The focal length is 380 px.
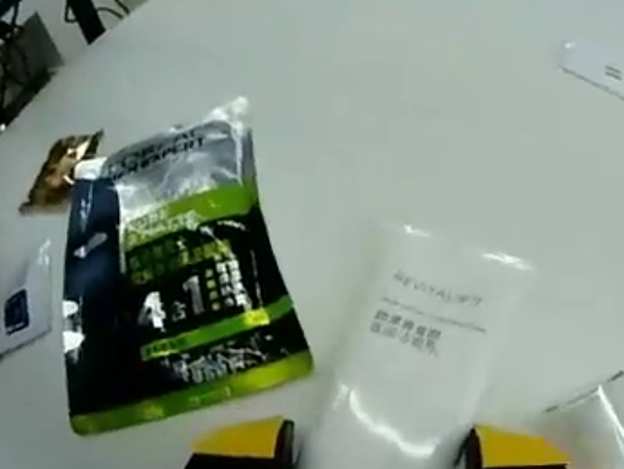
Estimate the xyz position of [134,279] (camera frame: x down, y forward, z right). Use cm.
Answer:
(2.0, 16.2, -8.3)

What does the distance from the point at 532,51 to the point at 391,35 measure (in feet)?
0.335

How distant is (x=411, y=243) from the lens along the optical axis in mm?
153

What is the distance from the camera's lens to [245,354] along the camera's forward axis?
0.454 ft

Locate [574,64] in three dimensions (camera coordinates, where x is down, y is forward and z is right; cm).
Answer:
(-12.6, 20.5, 18.0)

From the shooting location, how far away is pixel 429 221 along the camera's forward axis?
157 millimetres

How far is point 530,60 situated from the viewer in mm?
209

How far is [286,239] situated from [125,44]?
0.300m

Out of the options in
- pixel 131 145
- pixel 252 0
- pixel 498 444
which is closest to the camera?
pixel 498 444

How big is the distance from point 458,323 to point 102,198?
0.634 ft

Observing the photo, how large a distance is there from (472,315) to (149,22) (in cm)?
39.8

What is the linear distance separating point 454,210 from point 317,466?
0.118 meters

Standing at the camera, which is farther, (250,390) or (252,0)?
(252,0)

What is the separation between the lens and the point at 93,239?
0.590 feet

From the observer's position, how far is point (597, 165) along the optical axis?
0.520 feet

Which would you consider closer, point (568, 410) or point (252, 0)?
point (568, 410)

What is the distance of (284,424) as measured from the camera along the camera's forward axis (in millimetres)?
102

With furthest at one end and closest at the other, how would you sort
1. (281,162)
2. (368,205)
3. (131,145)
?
(131,145), (281,162), (368,205)

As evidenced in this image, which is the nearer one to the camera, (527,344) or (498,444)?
(498,444)

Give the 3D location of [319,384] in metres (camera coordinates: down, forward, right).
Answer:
(0.054, 0.130, 0.001)

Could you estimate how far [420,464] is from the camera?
4.30 inches

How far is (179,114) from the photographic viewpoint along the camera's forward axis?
8.83 inches

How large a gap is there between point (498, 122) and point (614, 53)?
0.168 meters
